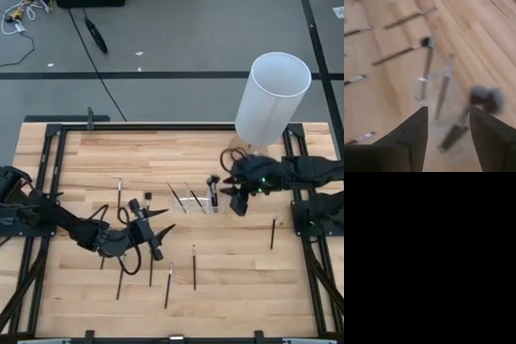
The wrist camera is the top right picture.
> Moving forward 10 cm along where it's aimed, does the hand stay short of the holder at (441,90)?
yes
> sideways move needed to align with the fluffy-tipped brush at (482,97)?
4.6 cm right
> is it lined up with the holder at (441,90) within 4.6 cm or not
no
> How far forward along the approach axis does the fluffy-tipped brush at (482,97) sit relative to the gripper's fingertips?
7.6 cm
